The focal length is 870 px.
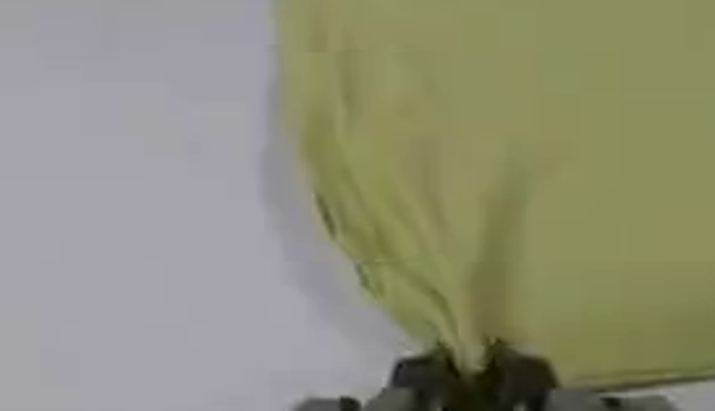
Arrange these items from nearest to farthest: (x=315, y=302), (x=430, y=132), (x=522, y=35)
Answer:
(x=315, y=302), (x=430, y=132), (x=522, y=35)

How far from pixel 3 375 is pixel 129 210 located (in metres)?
0.078

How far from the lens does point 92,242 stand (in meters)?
0.303

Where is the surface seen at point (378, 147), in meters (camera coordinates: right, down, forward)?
(0.008, -0.021, 0.318)

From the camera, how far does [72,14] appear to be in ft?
1.488

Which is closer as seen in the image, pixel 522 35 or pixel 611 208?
pixel 611 208

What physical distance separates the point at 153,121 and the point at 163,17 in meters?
0.103

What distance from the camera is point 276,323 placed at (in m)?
0.266

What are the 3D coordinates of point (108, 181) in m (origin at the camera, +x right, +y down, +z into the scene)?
(-0.092, -0.009, 0.331)

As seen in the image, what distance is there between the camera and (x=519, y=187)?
0.300m

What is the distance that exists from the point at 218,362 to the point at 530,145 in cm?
14.1

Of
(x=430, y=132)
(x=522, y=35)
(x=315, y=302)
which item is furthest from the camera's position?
(x=522, y=35)

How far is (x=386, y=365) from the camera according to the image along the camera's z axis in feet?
0.817

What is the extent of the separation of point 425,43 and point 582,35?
73mm

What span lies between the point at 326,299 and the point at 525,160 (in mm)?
93

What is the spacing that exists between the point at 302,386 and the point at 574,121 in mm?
157

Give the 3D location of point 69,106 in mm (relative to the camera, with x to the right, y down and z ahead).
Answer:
(-122, -43, 377)

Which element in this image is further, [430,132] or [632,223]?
[430,132]

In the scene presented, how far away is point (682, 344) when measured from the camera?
244 mm

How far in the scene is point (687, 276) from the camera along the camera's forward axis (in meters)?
0.262

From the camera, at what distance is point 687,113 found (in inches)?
13.11

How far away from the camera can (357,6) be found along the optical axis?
1.373ft
